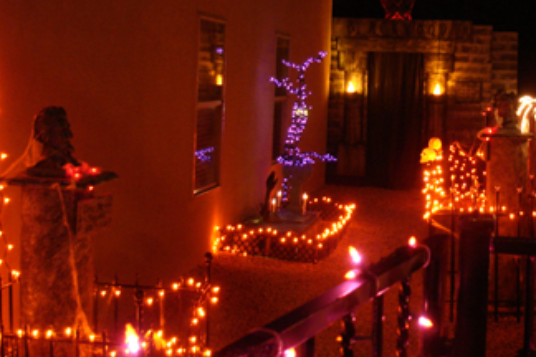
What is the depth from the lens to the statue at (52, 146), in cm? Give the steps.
Opposite edges: (53, 106), (53, 178)
Actual size across the view: about 35.5 cm
Apparent size = 178 - 106 = 72 px
Focal length: about 710 px
Distance = focal length * actual size / apparent size = 710 * 35.5 / 72 = 350.1 cm
